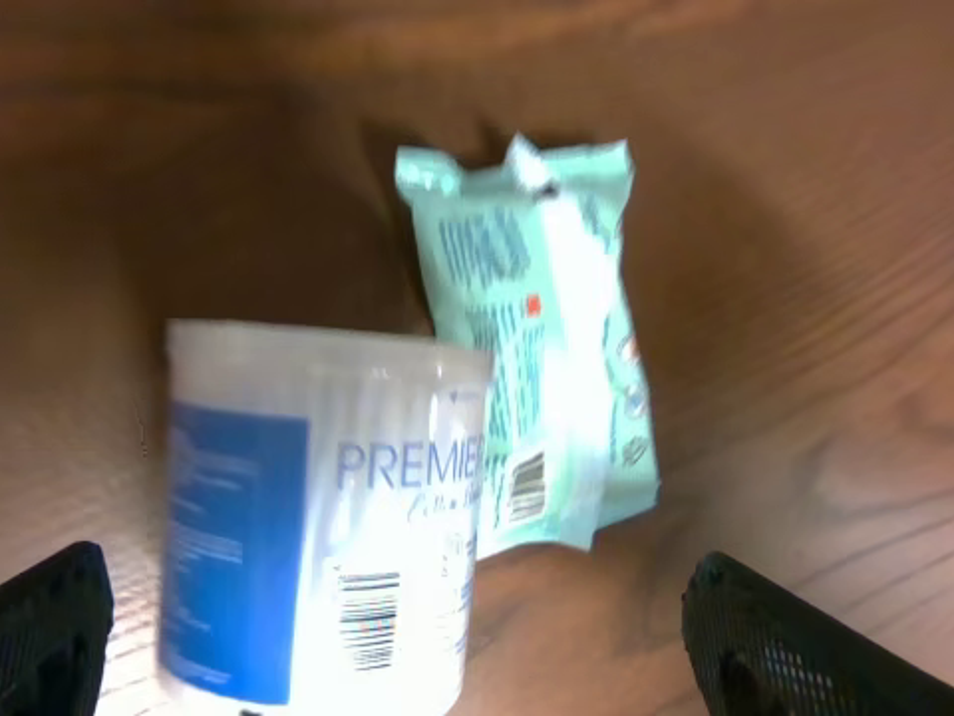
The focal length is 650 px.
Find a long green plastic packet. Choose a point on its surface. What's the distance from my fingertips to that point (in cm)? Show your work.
Where the fingertips would meet: pixel (399, 587), depth ≈ 9.5 cm
Long green plastic packet: pixel (517, 221), depth ≈ 18.6 cm
Forward = object depth - fingertip depth = 18.6 - 9.5 = 9.1 cm
Right of the fingertips ≈ 3.3 cm
Down from the fingertips ≈ -7.3 cm
Straight-line distance = √(forward² + right² + down²) = √(9.1² + 3.3² + (-7.3)²) = 12.1 cm
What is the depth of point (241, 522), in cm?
12.6
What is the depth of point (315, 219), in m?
0.20
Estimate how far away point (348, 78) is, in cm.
20.3
